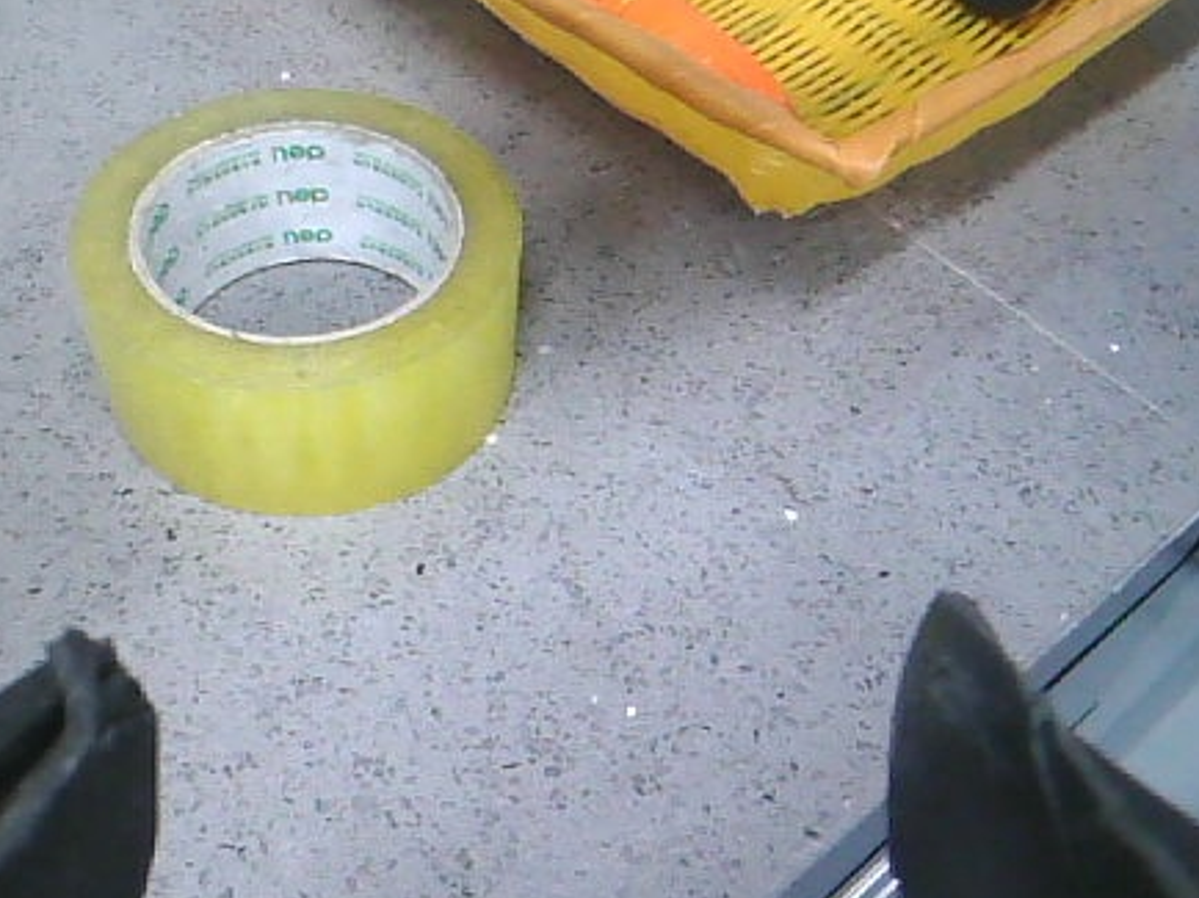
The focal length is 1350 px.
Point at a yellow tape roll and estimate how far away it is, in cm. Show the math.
Location: (352, 418)
Opposite edges: (84, 302), (515, 302)
Size in the image = 515 − 84 = 431 px
Actual size ≈ 10.1 cm
Depth = focal length × actual size ÷ size in the image = 1350 × 10.1 ÷ 431 = 31.6 cm
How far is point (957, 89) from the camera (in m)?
0.348
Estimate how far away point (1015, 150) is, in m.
0.446
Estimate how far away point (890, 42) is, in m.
0.467
